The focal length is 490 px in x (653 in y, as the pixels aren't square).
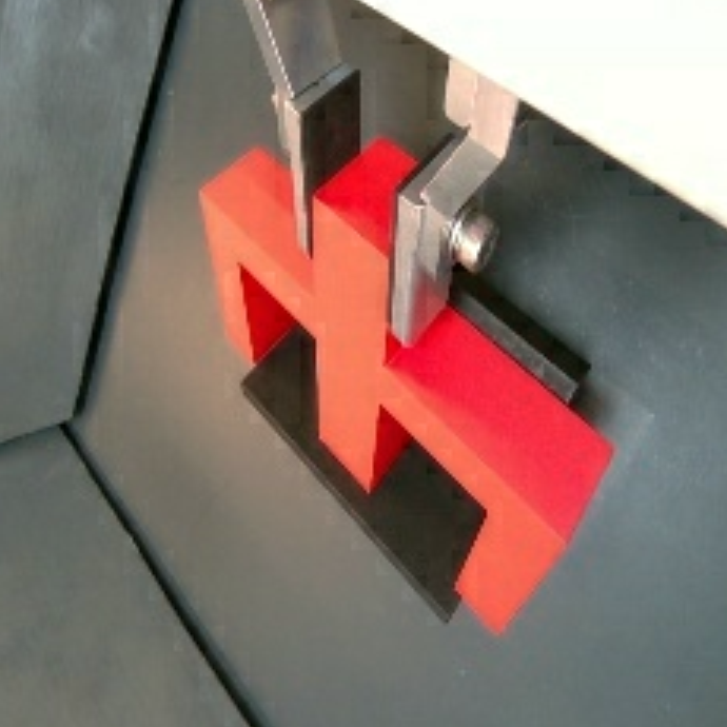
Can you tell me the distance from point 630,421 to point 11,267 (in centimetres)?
35.3

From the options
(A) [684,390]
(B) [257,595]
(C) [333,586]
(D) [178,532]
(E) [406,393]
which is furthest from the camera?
(D) [178,532]

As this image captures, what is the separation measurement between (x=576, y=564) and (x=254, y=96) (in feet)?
0.754

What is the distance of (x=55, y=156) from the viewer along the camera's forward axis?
11.37 inches

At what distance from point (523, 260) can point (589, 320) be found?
1.22 inches

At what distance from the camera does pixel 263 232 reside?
18.0 cm

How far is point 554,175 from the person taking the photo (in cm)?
19.5

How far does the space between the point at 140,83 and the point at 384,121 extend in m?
0.157

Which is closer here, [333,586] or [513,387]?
[513,387]

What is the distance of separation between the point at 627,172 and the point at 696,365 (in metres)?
0.057

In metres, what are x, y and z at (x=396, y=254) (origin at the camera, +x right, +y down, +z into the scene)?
(0.008, -0.020, 0.124)

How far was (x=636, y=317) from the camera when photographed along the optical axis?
18.5 cm

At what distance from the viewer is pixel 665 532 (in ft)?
0.608

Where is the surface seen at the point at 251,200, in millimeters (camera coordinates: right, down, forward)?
(-43, -47, 187)

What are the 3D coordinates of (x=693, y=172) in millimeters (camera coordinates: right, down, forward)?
(41, -18, 62)

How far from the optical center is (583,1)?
0.063 meters

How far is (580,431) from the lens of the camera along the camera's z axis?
0.147 m

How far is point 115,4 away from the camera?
269 millimetres

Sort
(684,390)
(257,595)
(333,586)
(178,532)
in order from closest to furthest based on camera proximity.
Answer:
(684,390), (333,586), (257,595), (178,532)

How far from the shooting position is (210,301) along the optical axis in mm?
287

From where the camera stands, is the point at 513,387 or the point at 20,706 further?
the point at 20,706

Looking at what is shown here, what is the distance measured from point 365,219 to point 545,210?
0.096m

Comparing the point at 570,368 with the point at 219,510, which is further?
the point at 219,510
